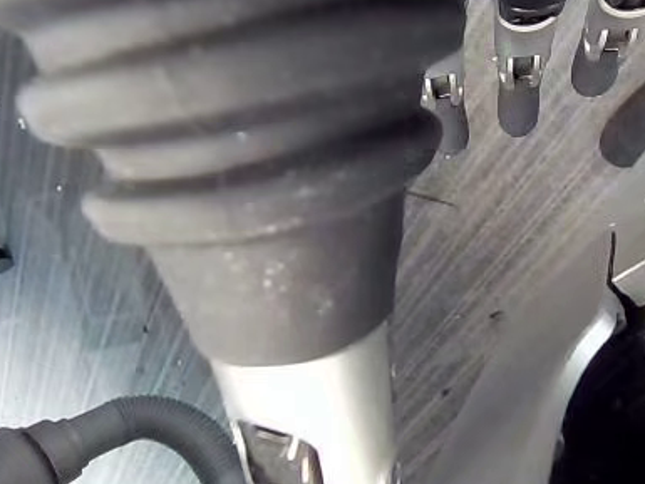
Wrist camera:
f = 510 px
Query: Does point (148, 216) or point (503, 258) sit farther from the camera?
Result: Point (503, 258)
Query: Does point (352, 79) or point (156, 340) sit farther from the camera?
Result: Point (156, 340)
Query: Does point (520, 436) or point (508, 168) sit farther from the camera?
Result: Point (508, 168)
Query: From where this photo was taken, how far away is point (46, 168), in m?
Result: About 1.201 m
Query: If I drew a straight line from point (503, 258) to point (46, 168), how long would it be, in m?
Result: About 1.022 m
